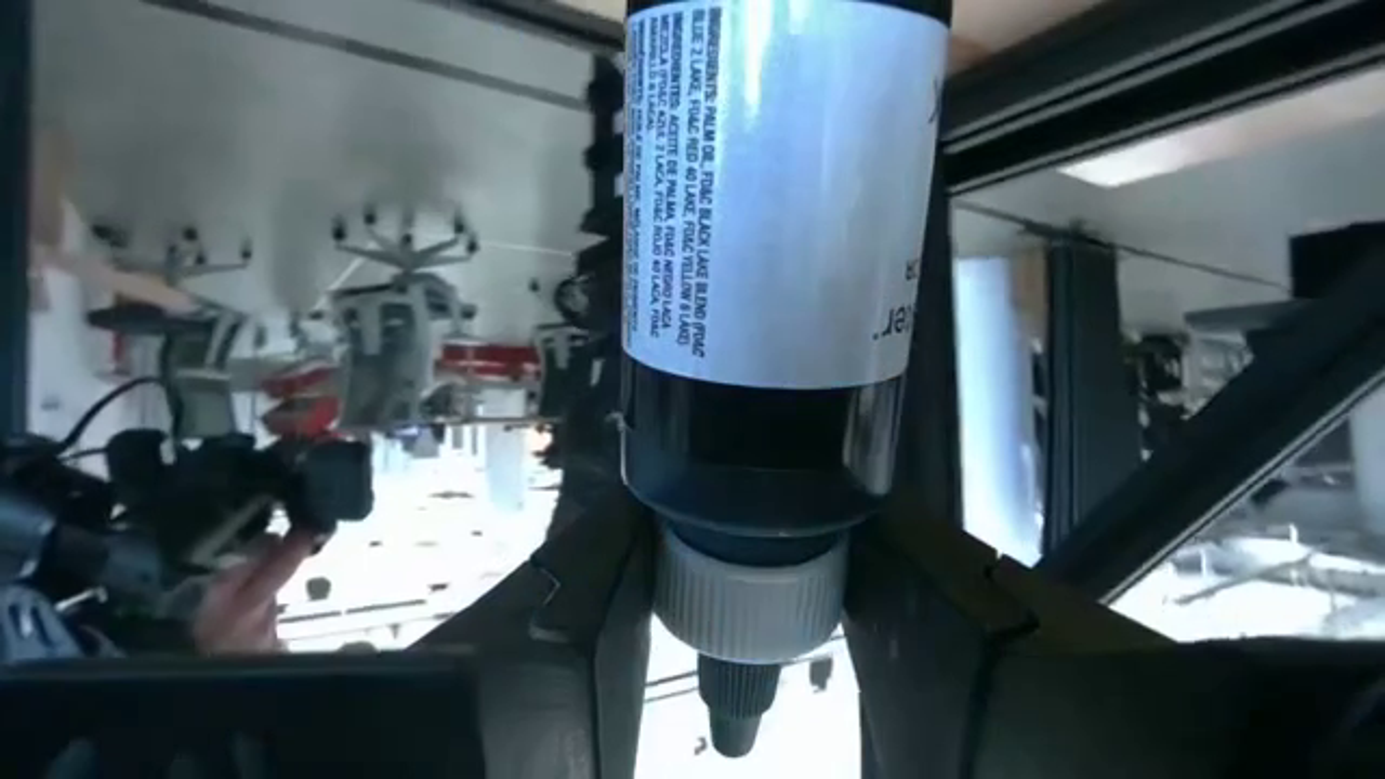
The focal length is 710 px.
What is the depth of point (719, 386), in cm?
7.5
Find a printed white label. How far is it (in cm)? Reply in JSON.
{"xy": [782, 87], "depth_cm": 6.5}
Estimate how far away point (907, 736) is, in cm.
7.5
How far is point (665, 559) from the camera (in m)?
0.09
